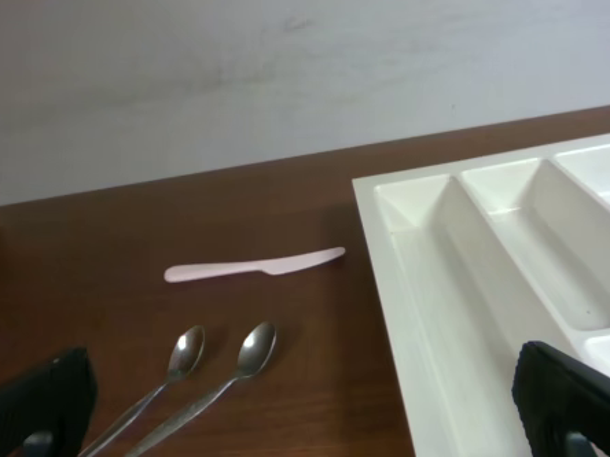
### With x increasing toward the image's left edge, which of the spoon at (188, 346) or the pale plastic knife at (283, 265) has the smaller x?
the pale plastic knife

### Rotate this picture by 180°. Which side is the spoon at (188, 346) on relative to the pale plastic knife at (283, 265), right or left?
right

